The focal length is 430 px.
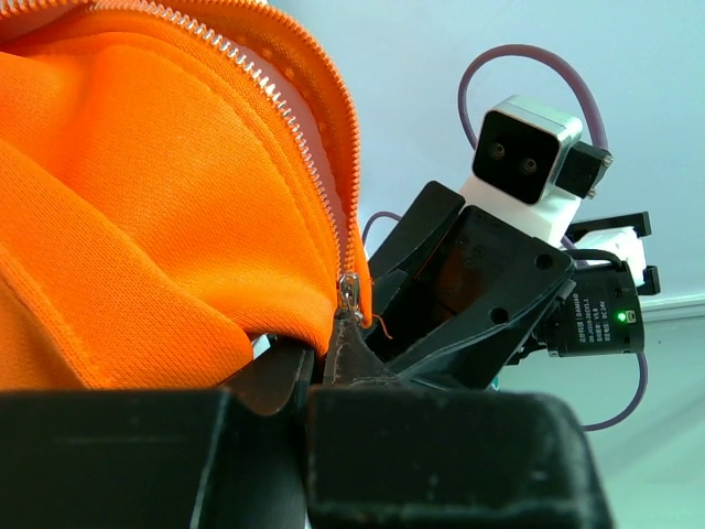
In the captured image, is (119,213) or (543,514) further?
(119,213)

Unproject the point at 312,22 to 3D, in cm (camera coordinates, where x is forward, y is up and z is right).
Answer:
(63.4, 36.3, -4.7)

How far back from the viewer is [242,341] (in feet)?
0.30

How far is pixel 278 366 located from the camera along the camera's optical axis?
0.09 meters

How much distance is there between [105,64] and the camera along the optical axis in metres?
0.11

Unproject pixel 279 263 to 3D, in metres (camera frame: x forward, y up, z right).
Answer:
(0.107, 0.001, -0.016)

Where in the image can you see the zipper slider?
[349,291]

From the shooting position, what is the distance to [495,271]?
0.21m

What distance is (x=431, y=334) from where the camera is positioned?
0.17m

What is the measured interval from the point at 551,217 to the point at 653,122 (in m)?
0.56

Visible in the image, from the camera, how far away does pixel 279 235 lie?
10.9cm

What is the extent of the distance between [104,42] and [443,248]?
167mm

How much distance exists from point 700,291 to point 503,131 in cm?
74.1

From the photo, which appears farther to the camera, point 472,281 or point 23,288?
point 472,281

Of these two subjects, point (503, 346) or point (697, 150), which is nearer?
point (503, 346)

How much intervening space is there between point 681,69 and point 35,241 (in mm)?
766

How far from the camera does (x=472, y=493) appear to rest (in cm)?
3.0

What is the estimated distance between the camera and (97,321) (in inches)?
3.27
